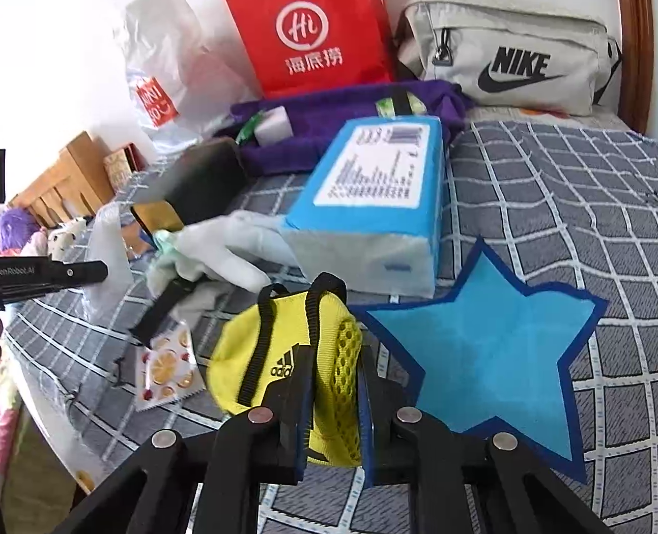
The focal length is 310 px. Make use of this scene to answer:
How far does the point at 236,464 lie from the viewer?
0.188 ft

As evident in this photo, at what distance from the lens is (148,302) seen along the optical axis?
0.839 ft

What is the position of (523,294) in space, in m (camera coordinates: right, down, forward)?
(0.120, 0.016, 0.166)

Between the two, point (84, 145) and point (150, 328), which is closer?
point (150, 328)

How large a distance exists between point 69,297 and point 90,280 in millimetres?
193

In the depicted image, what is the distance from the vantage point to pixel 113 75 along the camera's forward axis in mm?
600

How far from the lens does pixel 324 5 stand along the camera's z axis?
0.35 m

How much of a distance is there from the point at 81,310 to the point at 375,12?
56.6 cm

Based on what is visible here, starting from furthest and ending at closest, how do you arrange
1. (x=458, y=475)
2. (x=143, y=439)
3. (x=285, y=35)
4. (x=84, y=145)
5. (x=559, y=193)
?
(x=84, y=145)
(x=285, y=35)
(x=559, y=193)
(x=143, y=439)
(x=458, y=475)

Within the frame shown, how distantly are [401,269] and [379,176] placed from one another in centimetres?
6.3

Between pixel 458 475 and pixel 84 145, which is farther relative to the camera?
pixel 84 145

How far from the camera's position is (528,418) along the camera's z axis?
11.9 cm

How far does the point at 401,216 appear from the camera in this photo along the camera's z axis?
0.16 metres

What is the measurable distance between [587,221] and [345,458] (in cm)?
24.1

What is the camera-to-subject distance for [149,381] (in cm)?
19.7

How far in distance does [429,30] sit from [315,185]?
36.8 cm

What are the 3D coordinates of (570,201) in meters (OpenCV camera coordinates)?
(0.204, -0.058, 0.204)

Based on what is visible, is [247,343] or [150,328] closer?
[247,343]

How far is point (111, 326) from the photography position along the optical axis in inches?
9.78

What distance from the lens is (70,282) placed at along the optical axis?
0.18 meters

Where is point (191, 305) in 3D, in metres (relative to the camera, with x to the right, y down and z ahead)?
(-0.112, 0.031, 0.236)

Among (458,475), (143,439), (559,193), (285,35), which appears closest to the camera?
(458,475)

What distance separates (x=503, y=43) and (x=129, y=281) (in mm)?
532
